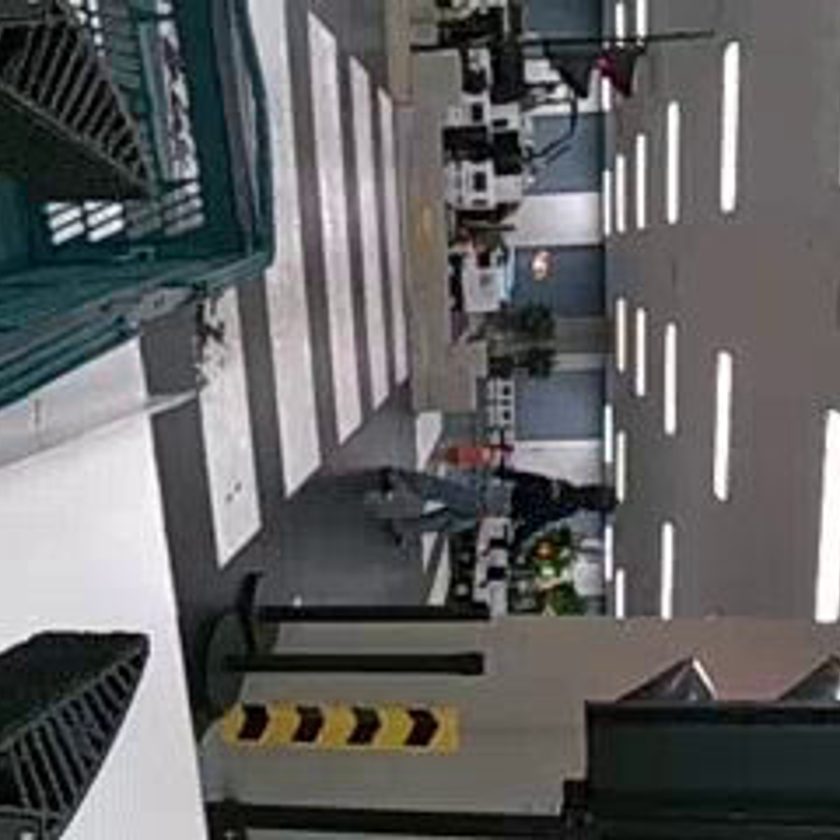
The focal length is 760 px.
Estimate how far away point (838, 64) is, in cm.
395.2
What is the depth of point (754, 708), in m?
1.649
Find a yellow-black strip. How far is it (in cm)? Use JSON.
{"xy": [313, 726], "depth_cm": 246.6}
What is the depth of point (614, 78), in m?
5.930
